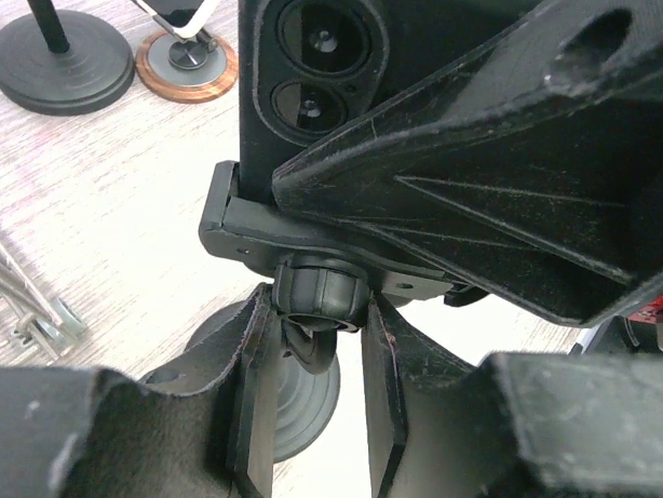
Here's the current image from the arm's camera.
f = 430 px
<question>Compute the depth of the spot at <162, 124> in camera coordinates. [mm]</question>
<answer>370 millimetres</answer>
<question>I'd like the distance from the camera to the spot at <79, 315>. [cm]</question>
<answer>28.7 centimetres</answer>
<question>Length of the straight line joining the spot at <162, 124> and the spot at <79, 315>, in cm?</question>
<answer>17.7 centimetres</answer>
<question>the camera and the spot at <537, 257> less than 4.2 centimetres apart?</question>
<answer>no</answer>
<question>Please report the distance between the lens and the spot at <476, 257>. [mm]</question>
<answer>98 millimetres</answer>
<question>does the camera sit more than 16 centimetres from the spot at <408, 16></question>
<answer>no</answer>
